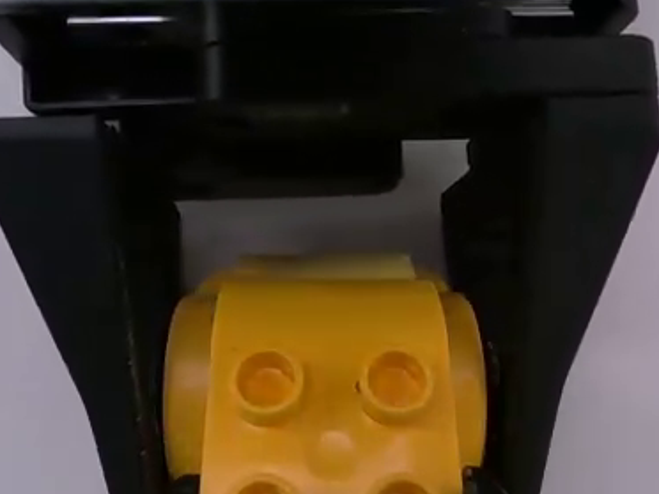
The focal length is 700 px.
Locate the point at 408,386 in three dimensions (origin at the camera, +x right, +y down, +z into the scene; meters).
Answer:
(0.010, 0.018, 0.090)

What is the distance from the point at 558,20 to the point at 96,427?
0.308ft

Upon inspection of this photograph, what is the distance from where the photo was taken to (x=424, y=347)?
93 millimetres

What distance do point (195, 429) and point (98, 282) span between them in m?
0.025

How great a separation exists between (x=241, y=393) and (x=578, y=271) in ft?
0.172

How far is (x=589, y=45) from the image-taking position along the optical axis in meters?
0.098

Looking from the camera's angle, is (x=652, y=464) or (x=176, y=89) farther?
(x=652, y=464)

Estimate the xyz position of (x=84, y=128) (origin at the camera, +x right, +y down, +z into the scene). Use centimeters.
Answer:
(-3.3, -1.6, 9.3)

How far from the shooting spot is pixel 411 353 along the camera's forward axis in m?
0.089

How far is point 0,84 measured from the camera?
7.41 inches

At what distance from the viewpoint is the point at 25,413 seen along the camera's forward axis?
0.142m

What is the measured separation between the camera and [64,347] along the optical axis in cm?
10.0

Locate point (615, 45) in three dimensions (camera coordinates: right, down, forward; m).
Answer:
(0.040, -0.028, 0.098)

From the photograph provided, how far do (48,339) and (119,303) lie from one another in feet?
0.203

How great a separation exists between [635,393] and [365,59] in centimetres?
9.7

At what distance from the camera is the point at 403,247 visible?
16.4cm

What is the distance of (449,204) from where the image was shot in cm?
15.2

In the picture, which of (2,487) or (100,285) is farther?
(2,487)

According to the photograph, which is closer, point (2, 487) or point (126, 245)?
point (126, 245)

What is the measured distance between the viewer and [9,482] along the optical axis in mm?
135

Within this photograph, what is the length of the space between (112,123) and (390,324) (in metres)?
0.048
